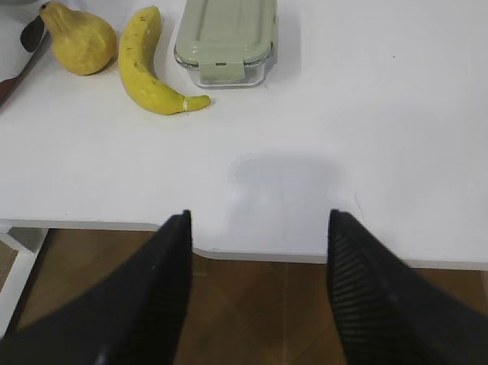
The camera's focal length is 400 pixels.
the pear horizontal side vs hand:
Left.
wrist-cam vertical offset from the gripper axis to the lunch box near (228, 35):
Up by 1.5 cm.
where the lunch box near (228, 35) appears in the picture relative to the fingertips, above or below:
Above.
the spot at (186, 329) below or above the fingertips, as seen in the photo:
Below.
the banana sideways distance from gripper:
Left by 11.2 cm.
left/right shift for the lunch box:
Left by 2.4 cm.
